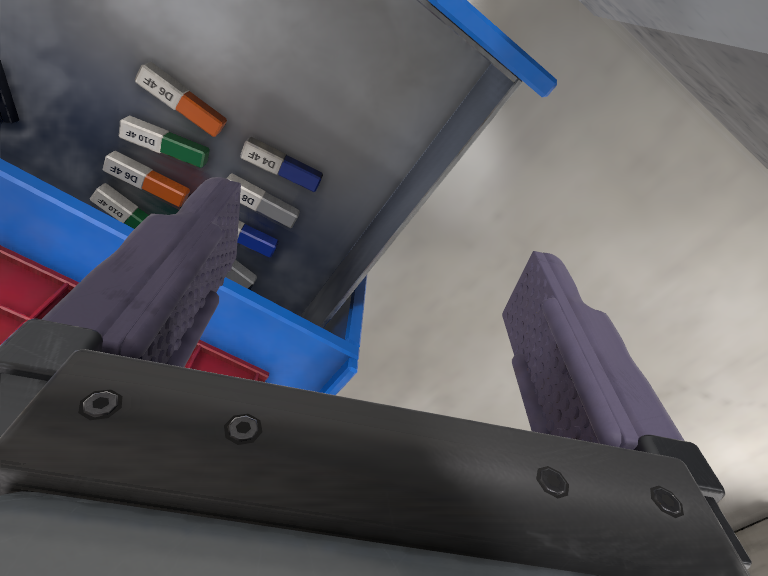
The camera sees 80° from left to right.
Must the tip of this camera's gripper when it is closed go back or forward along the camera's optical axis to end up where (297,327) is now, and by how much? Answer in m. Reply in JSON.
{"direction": "forward", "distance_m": 0.319}

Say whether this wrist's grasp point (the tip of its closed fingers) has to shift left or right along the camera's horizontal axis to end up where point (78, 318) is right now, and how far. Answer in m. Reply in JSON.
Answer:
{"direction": "left", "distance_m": 0.053}

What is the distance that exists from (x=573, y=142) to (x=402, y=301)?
2.177ft

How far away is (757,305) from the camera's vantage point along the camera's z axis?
4.712 feet

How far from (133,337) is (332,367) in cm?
42.7

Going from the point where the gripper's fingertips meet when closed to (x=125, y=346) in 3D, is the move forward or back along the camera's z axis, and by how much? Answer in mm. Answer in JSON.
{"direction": "back", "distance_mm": 73}

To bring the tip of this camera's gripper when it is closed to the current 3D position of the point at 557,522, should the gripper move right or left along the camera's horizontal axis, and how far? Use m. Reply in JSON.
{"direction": "right", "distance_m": 0.023}

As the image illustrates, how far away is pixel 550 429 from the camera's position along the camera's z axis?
0.380 ft

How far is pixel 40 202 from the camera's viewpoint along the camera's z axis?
15.65 inches

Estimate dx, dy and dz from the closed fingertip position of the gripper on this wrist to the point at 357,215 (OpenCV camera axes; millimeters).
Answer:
(-32, -78, 414)

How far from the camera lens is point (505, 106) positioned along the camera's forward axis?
1120 millimetres

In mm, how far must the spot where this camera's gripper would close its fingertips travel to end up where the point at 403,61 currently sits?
384

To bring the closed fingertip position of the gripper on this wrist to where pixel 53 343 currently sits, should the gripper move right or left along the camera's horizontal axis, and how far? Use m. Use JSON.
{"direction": "left", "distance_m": 0.052}

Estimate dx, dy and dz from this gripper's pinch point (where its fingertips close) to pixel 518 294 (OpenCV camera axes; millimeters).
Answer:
(46, 14, 1)

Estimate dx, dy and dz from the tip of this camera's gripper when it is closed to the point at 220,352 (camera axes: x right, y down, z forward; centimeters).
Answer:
(-17.3, 8.0, 33.2)

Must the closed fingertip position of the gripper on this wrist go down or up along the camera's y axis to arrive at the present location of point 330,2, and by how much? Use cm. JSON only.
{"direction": "up", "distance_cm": 26.3}

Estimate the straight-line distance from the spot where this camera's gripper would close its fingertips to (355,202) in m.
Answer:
0.416

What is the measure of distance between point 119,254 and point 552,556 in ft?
0.316

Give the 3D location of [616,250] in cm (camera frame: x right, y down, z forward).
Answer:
(68.1, -11.0, 133.8)

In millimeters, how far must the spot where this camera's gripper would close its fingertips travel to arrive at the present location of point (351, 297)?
421
